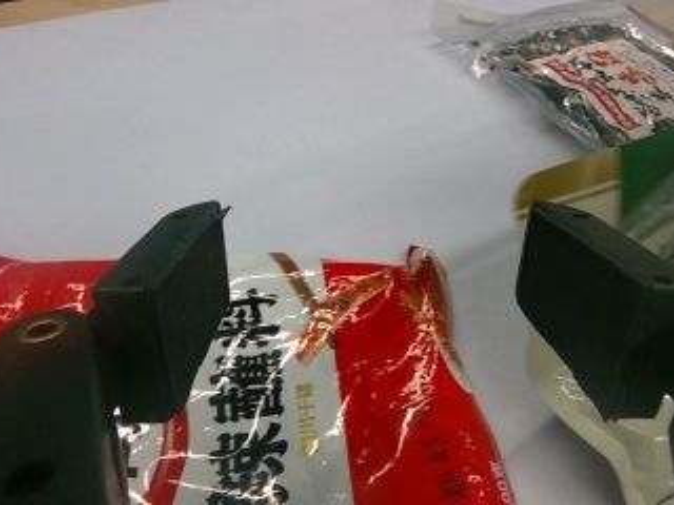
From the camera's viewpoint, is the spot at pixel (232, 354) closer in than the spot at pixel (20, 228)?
Yes.
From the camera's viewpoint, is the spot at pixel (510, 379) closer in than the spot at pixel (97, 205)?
Yes.
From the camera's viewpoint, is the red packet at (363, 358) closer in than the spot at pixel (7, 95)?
Yes.
